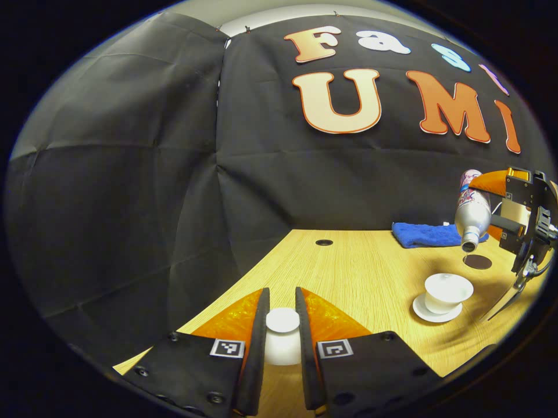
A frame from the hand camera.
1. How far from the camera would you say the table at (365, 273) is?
328 mm.
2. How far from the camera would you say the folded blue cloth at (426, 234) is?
418 mm.
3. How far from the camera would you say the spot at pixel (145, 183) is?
380 mm.
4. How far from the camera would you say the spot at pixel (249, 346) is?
65 mm.
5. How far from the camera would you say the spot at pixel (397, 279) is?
280 mm.
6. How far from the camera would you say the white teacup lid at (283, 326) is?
88 mm.
